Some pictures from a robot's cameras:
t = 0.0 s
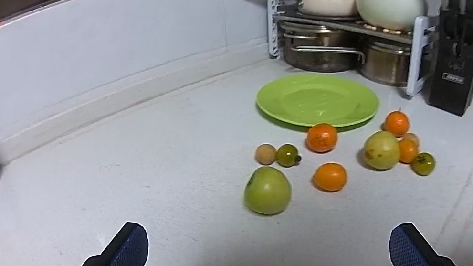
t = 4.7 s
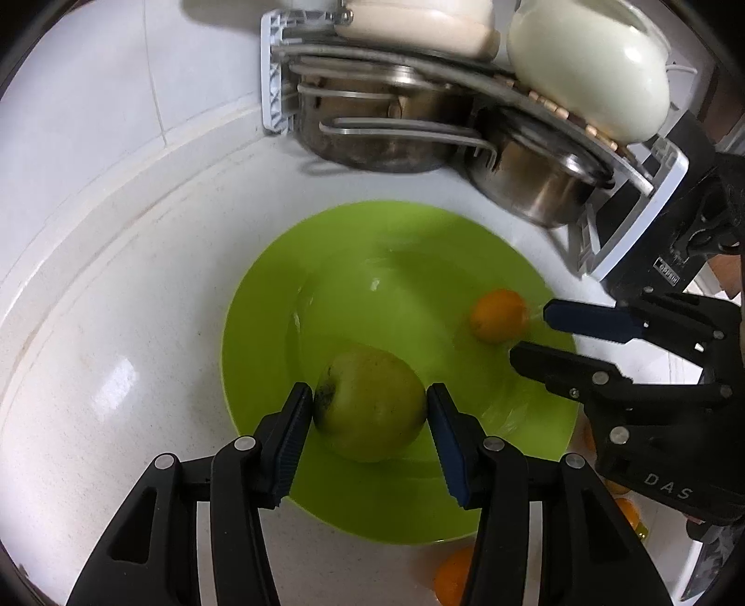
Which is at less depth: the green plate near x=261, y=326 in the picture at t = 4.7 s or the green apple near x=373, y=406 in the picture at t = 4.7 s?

The green apple is closest.

